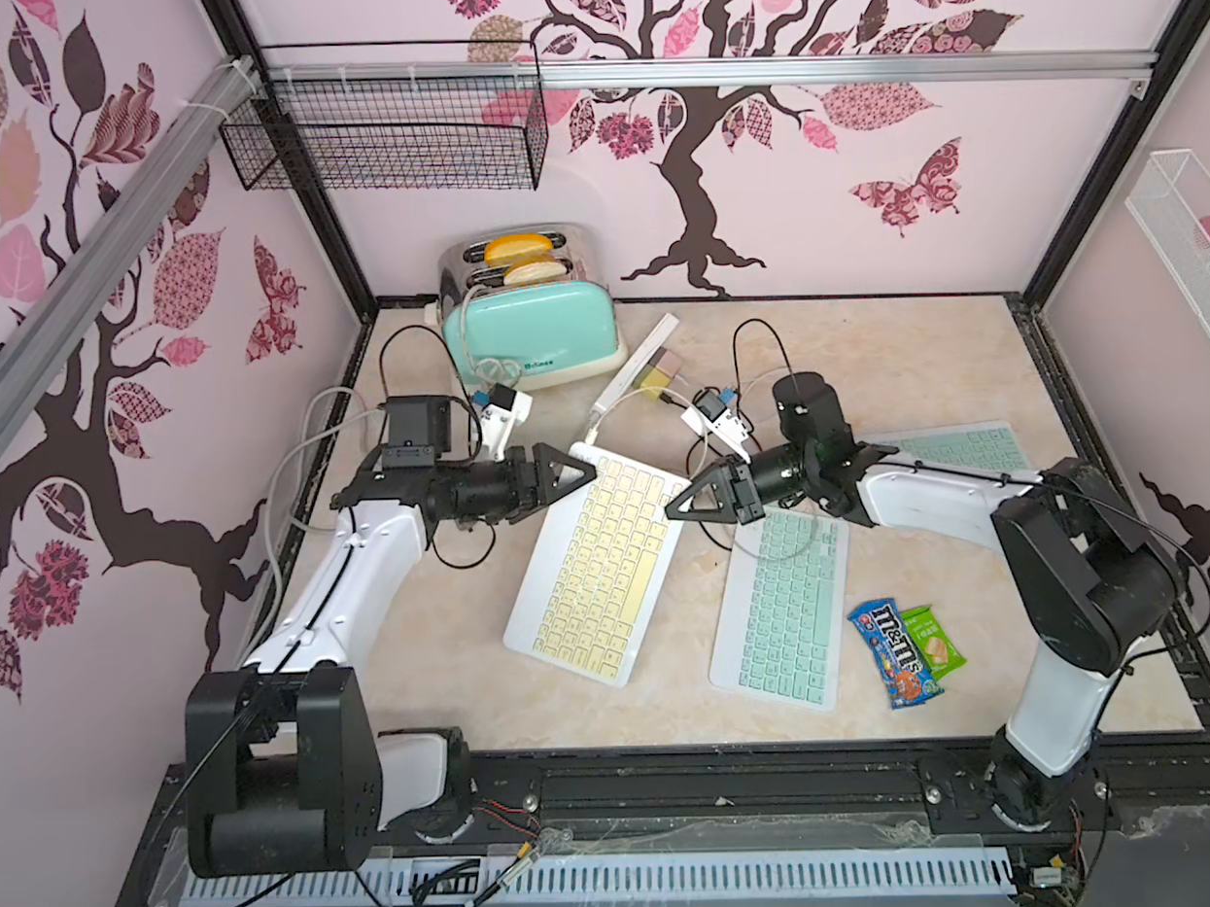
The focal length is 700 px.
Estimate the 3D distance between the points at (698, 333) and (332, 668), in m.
0.830
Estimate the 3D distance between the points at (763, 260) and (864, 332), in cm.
21.5
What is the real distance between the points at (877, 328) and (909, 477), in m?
0.595
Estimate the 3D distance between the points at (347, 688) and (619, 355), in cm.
73.0
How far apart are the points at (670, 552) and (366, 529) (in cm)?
34.3
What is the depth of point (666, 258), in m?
1.214
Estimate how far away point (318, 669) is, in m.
0.434
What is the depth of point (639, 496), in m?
0.795
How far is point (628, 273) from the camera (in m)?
1.248
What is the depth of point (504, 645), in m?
0.794
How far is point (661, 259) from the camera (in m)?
1.215
